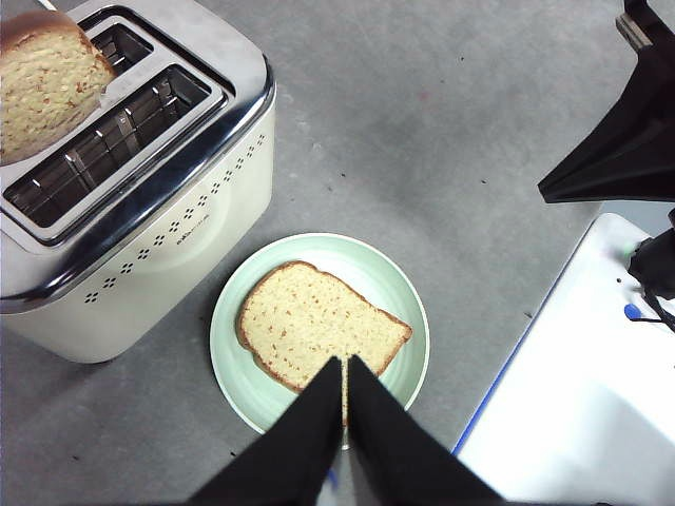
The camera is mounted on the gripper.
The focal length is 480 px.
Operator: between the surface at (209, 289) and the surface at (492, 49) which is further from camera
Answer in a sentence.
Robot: The surface at (492, 49) lies farther out.
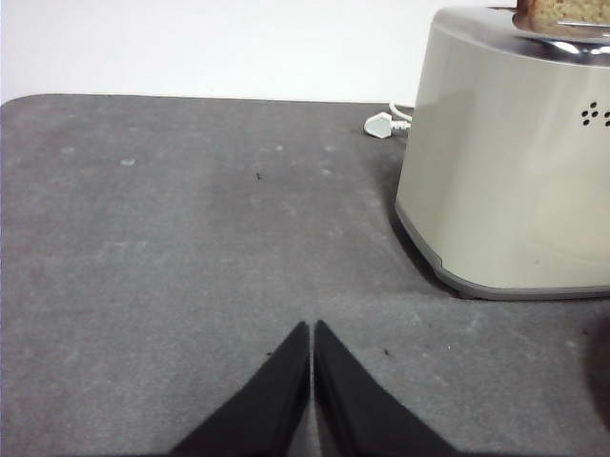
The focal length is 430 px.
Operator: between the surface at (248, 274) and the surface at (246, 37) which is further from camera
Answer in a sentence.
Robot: The surface at (246, 37) lies farther out.
